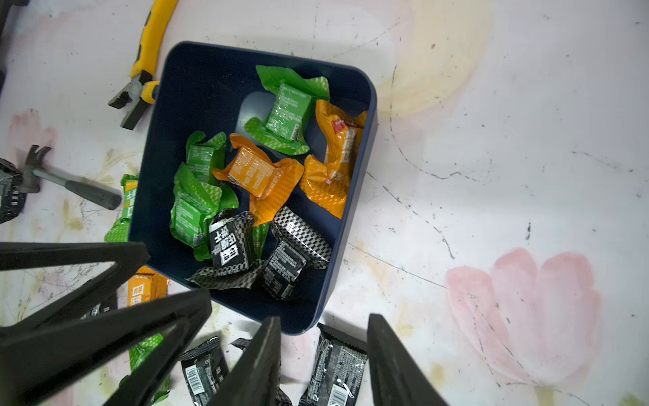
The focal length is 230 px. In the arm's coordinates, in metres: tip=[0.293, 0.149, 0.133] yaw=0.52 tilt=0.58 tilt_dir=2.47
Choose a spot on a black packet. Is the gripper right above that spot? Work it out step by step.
Black packet: at (337, 369)
Where the gripper would land: (352, 267)
Offset right in the picture ~ -0.013 m
Offset up in the picture ~ -0.083 m
Picture right, in the arm's axes = (cos(yaw), sin(yaw)) = (cos(0.52), sin(0.52)) = (0.868, 0.497)
Picture up, in the arm's axes = (-sin(yaw), cos(yaw)) = (-0.497, 0.868)
Move = offset right * picture right + offset up * picture up = -0.013 * (0.868, 0.497) + (-0.083) * (-0.497, 0.868) = (0.030, -0.079) m
New position = tip + move = (0.293, 0.149) + (0.030, -0.079) = (0.323, 0.070) m
Length of the move = sqrt(0.030**2 + (-0.079)**2) = 0.085 m
Lined up (within 0.02 m)? 0.085 >= 0.02, so no
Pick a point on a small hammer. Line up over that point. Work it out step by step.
Small hammer: at (66, 183)
Where the gripper would land: (352, 267)
Offset right in the picture ~ -0.362 m
Offset up in the picture ~ 0.082 m
Picture right, in the arm's axes = (cos(yaw), sin(yaw)) = (cos(0.52), sin(0.52)) = (0.868, 0.497)
Picture up, in the arm's axes = (-sin(yaw), cos(yaw)) = (-0.497, 0.868)
Move = offset right * picture right + offset up * picture up = -0.362 * (0.868, 0.497) + 0.082 * (-0.497, 0.868) = (-0.355, -0.109) m
New position = tip + move = (0.293, 0.149) + (-0.355, -0.109) = (-0.062, 0.040) m
Length of the move = sqrt((-0.355)**2 + (-0.109)**2) = 0.371 m
Already lined up (within 0.02 m)? 0.371 >= 0.02, so no
